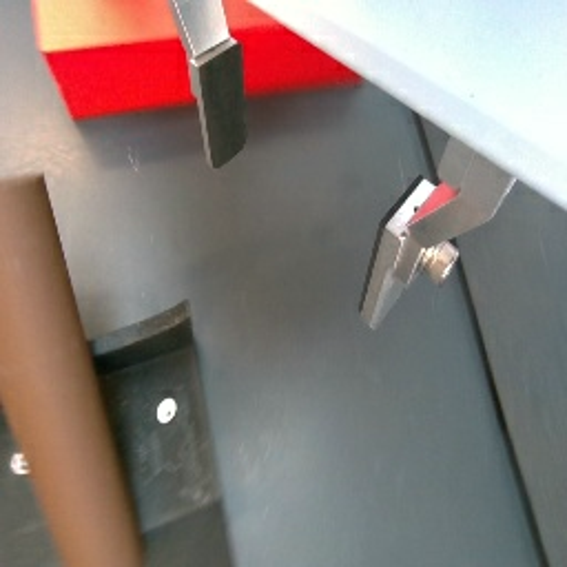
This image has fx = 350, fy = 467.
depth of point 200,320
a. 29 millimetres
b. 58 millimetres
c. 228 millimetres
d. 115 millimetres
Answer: c
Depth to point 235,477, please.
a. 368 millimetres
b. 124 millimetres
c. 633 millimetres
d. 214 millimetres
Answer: d
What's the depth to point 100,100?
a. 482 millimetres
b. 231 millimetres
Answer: b
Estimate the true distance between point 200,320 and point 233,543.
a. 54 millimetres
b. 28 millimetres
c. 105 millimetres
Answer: c
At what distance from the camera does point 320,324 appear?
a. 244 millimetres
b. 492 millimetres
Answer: a
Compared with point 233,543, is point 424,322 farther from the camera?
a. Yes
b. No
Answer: a
